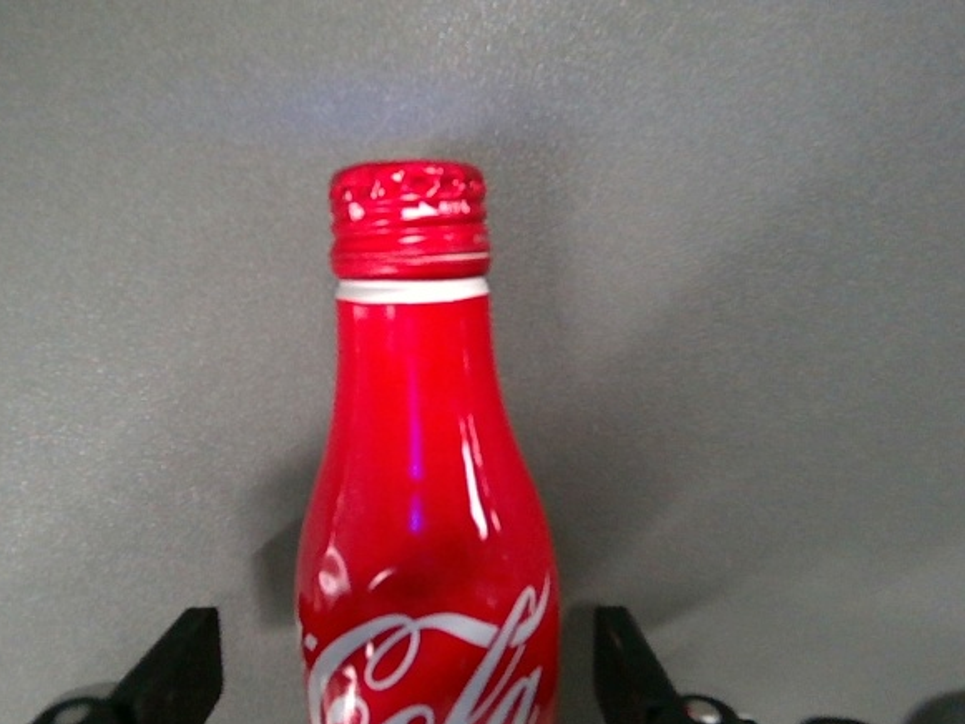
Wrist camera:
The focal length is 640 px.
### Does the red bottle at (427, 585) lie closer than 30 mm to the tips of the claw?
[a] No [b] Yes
a

